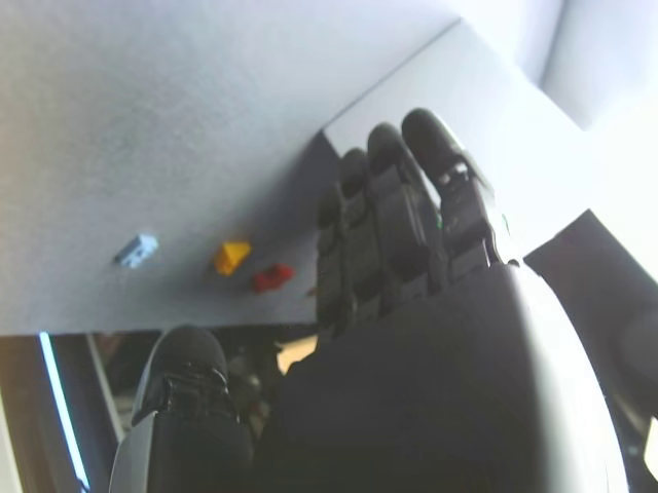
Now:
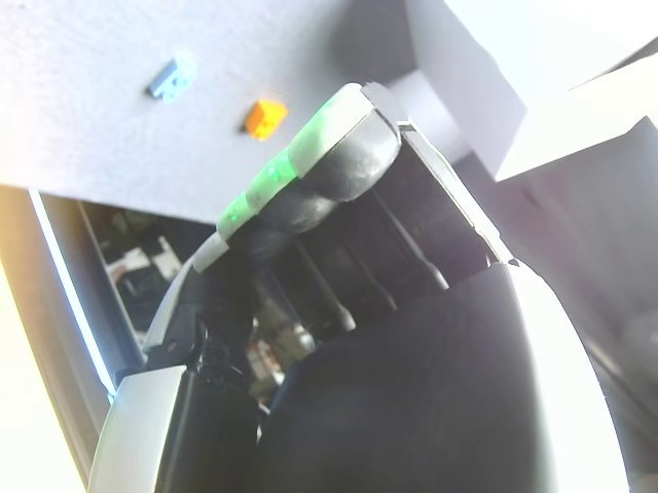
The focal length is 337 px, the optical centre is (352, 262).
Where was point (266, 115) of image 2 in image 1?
[231, 255]
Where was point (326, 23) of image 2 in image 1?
[275, 189]
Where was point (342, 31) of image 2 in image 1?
[292, 190]
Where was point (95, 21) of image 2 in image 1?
[63, 227]
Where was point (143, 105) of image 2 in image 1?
[113, 268]
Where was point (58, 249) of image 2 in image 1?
[50, 354]
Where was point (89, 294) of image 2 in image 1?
[77, 397]
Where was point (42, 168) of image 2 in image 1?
[25, 321]
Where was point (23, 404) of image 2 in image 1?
out of view
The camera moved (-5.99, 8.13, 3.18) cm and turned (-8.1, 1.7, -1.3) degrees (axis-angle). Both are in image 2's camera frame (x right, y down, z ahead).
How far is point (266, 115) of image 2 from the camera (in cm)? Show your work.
In image 1: (231, 255)
Lens distortion: small
Corrected for the turn = (231, 255) rotated by (8.1, -1.7, 1.3) degrees = (219, 204)
Shift in y = 204 − 115 = 89 px
Pixels from centre = 204 − 262 = -58 px
Depth = (focal length × move down − pixels from centre × move ahead) / shift = (337 × 8.13 − (-58) × 3.18) / 89 = (2739.81 − (-184.44)) / 89 = 2924.25 / 89 = 32.9 cm
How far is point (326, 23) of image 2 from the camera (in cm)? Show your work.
In image 1: (275, 189)
Lens distortion: small
Corrected for the turn = (275, 189) rotated by (8.1, -1.7, 1.3) degrees = (263, 134)
Shift in y = 134 − 23 = 111 px
Pixels from centre = 134 − 262 = -128 px
Depth = (focal length × move down − pixels from centre × move ahead) / shift = (337 × 8.13 − (-128) × 3.18) / 111 = (2739.81 − (-407.04)) / 111 = 3146.85 / 111 = 28.3 cm
